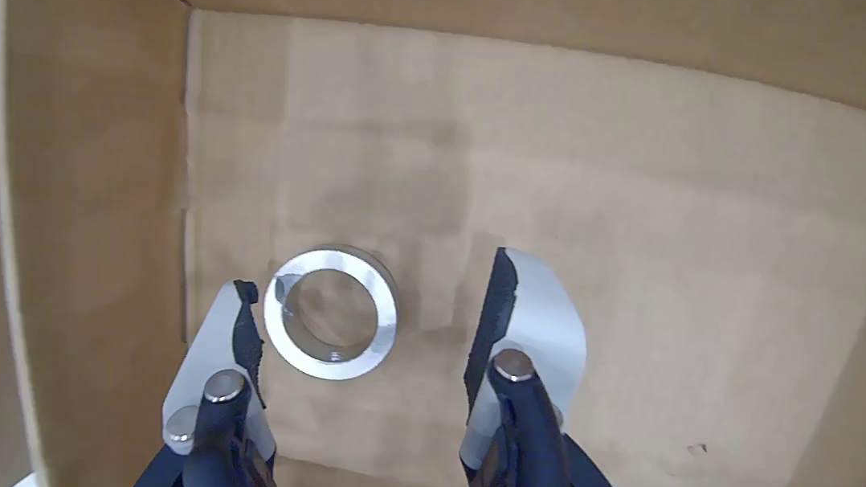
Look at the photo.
| width of the metal flanged hub seen at x=313, y=357 in scene (centimeters) | 4.9 |
| the metal flanged hub seen at x=313, y=357 depth (from camera) (centimeters) | 14.6 |
